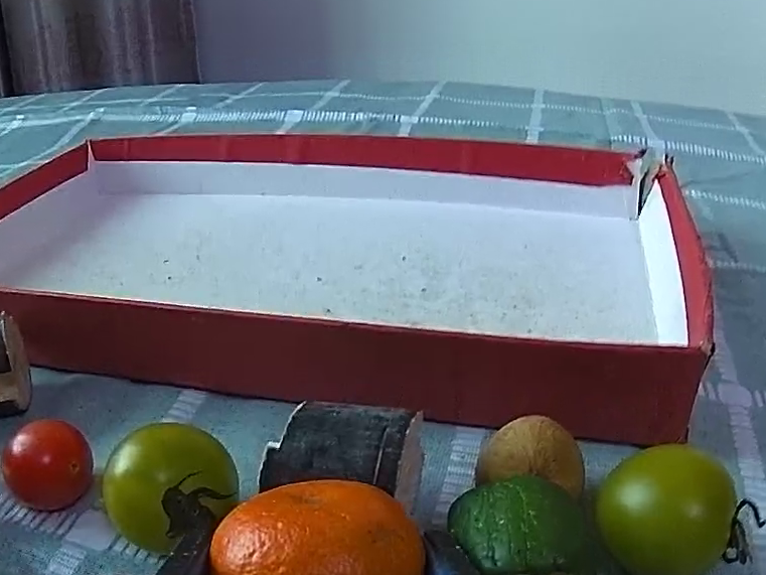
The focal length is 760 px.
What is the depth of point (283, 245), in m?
0.349
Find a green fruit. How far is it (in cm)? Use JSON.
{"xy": [522, 524], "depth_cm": 15.6}
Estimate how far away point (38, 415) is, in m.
0.248
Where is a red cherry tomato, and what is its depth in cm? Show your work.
Position in the image: (47, 465)
Opposite edges: (46, 419), (46, 511)
Size in pixels = 511 − 419 = 92 px
Actual size ≈ 2.6 cm
Distance from the camera = focal length × actual size ÷ size in pixels = 760 × 2.6 ÷ 92 = 21.5 cm
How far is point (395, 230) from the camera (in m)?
0.357
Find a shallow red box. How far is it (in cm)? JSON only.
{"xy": [483, 283], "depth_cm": 30.6}
